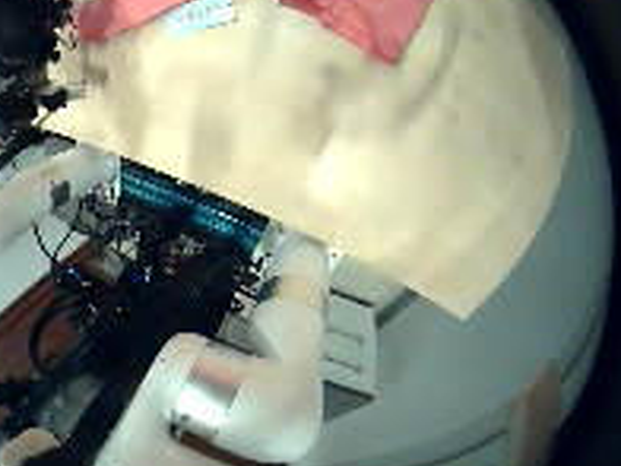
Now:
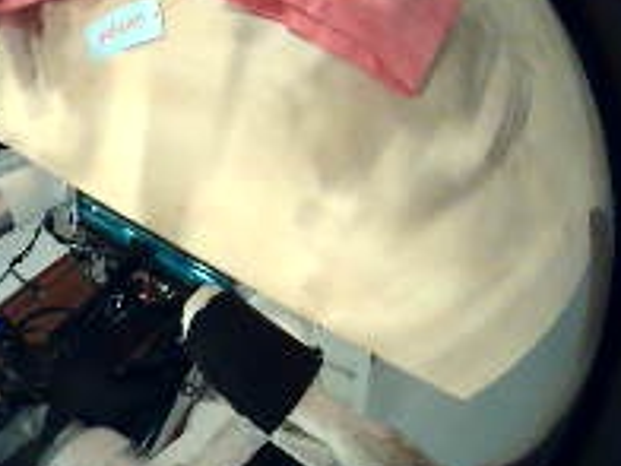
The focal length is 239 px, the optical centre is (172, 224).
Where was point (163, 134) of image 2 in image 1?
[213, 110]
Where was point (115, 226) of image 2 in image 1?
[155, 195]
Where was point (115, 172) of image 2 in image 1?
[170, 142]
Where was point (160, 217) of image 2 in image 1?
[207, 174]
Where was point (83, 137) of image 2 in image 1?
[142, 116]
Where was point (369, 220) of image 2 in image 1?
[358, 159]
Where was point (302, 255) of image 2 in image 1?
[316, 189]
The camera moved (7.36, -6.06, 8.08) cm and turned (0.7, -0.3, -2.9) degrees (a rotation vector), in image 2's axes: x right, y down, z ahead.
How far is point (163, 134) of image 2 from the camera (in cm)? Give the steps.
In image 1: (213, 110)
Lens distortion: too large to triangulate
Depth by eye ≈ 22.1 cm
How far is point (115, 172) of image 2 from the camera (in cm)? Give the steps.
In image 1: (170, 142)
Lens distortion: small
With the camera's turn undone = (170, 142) rotated by (-0.7, 0.3, 2.9) degrees = (175, 145)
Shift in x = 175 - 115 = 60 px
Pixels from centre = 175 - 172 = 3 px
Depth = (focal length · move right - pixels from centre · move ahead) / shift = (239 · 7.36 - 3 · 8.08) / 60 = (1759.04 - 24.24) / 60 = 1734.8 / 60 = 28.9 cm
